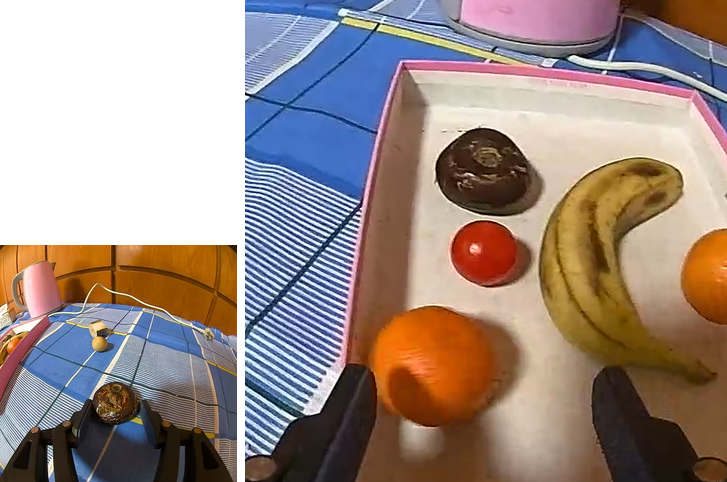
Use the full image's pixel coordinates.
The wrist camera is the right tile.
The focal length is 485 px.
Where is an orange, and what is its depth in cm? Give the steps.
Position in the image: (436, 366)
Edges: (417, 308), (458, 424)
Size in pixels = √((458 - 417)² + (424 - 308)²) = 123 px
True size ≈ 3.8 cm
Distance from the camera = focal length × true size / size in pixels = 485 × 3.8 / 123 = 15.0 cm
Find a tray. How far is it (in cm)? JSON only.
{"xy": [408, 139], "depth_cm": 25.0}
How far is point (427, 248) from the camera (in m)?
0.208
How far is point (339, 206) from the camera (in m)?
0.224
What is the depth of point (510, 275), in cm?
20.2
